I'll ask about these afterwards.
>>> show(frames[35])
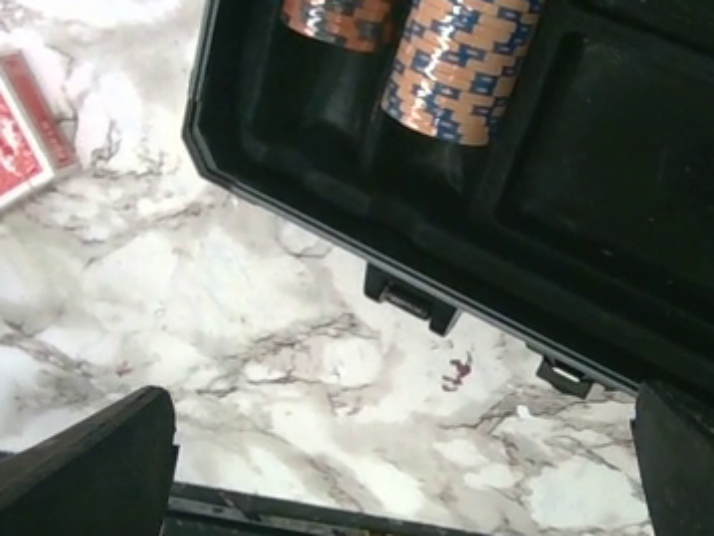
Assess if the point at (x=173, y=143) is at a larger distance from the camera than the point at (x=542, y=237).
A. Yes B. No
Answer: A. Yes
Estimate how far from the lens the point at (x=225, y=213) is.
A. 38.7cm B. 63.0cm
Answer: A. 38.7cm
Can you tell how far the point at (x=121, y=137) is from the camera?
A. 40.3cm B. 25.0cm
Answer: A. 40.3cm
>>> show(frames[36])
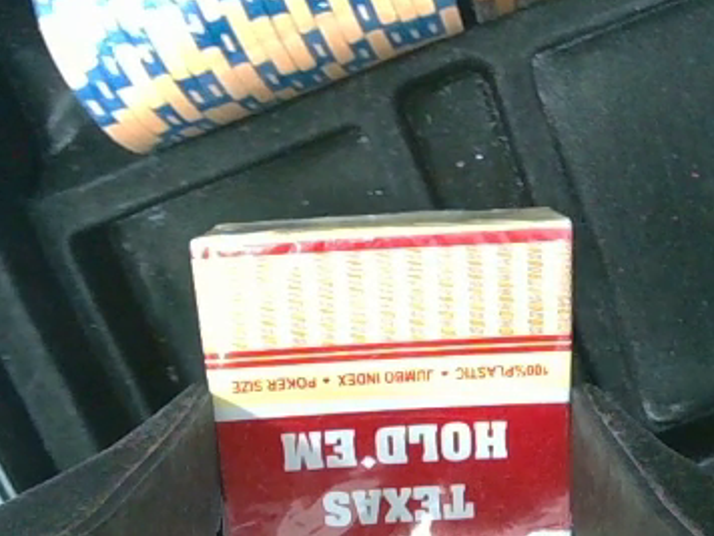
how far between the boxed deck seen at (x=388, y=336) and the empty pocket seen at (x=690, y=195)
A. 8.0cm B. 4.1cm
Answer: A. 8.0cm
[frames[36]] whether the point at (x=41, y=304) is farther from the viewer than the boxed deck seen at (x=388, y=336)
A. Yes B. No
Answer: A. Yes
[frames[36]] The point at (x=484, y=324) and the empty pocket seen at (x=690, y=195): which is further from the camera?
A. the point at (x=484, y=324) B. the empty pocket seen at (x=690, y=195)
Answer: B. the empty pocket seen at (x=690, y=195)
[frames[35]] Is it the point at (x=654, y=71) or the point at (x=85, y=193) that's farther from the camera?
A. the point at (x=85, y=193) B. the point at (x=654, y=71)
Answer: A. the point at (x=85, y=193)
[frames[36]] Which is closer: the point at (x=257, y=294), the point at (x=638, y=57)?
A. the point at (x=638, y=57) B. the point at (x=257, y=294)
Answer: B. the point at (x=257, y=294)
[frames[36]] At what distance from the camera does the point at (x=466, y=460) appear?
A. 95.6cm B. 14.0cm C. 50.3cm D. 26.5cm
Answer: B. 14.0cm
